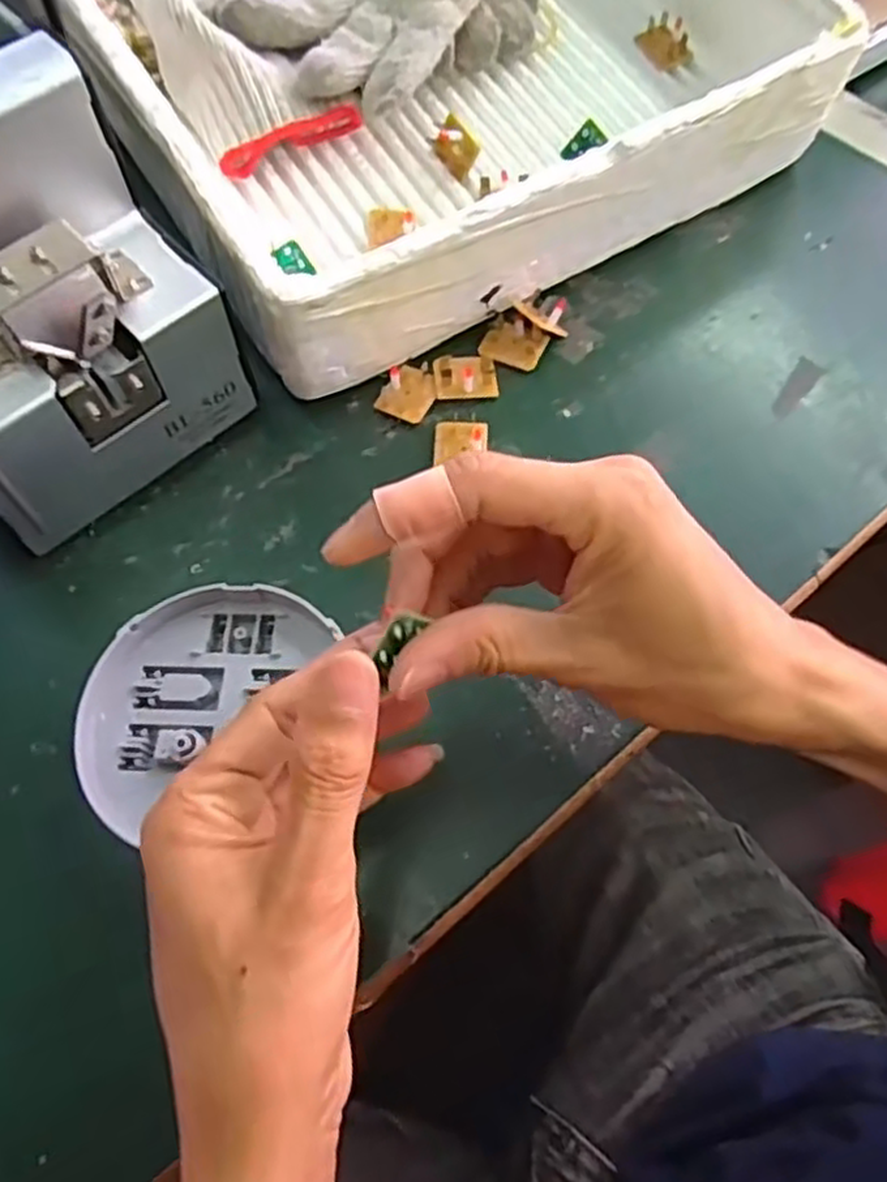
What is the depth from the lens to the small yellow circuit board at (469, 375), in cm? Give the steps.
Opposite edges: (433, 377), (497, 377)
Physical size across the view ≈ 3.1 cm
Size in pixels = 497 - 433 = 64 px
Focal length ≈ 810 px
Distance = focal length × physical size / size in pixels = 810 × 3.1 / 64 = 39.2 cm
